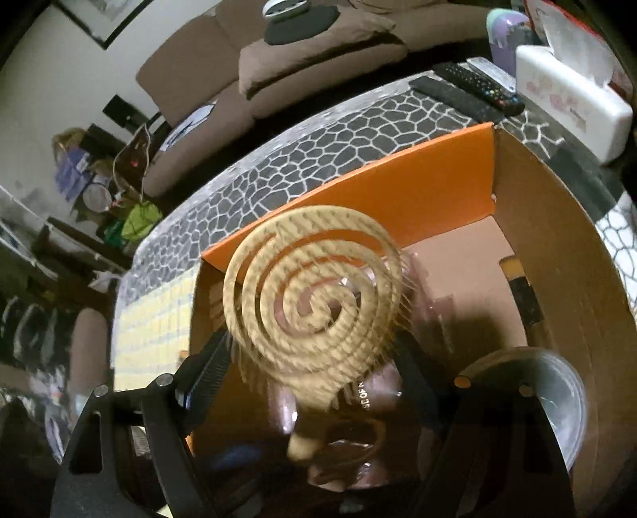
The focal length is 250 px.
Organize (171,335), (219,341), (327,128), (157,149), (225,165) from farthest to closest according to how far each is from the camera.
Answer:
(157,149), (225,165), (327,128), (171,335), (219,341)

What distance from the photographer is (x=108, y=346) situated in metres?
0.656

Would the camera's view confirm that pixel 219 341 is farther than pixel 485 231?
No

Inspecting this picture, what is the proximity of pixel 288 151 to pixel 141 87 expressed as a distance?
4.985 ft

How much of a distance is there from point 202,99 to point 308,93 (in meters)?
0.781

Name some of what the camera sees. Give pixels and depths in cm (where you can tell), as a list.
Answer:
- orange cardboard box [398, 191]: 14.6 cm
- clear plastic wrap [438, 311]
- tissue box [569, 100]
- hairbrush [315, 303]: 11.5 cm

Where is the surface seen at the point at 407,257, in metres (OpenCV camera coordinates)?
(0.076, -0.006, 0.188)

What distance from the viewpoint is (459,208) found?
0.527 feet

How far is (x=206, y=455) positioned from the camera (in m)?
0.106

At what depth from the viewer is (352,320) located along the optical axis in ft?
0.367

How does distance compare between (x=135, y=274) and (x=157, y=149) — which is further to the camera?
(x=157, y=149)

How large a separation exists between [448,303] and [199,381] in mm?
164

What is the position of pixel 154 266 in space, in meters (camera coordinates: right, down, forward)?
(-0.312, 0.003, 0.414)

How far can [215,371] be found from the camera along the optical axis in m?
0.087

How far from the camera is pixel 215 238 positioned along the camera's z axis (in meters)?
0.340

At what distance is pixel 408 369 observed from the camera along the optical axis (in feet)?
0.289

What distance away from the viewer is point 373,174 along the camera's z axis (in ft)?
0.443

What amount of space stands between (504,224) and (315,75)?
735 mm
